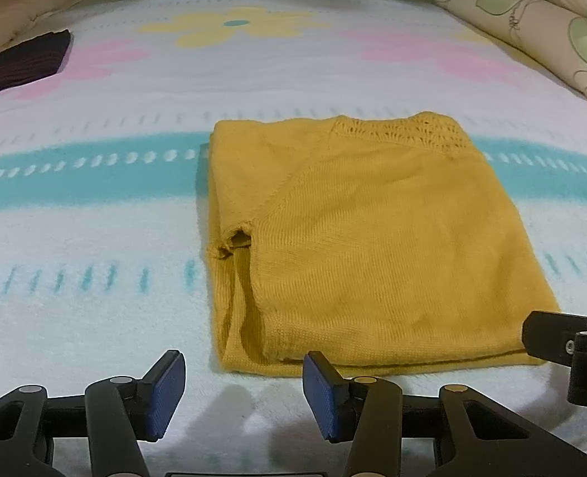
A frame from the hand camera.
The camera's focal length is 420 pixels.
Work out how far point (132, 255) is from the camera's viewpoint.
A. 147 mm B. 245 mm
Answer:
B.
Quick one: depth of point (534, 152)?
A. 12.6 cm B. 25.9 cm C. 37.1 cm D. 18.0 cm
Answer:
C.
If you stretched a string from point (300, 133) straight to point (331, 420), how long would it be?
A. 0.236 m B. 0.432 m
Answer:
A.
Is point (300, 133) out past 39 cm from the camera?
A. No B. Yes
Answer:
A.
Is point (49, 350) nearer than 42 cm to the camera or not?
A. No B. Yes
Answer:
B.
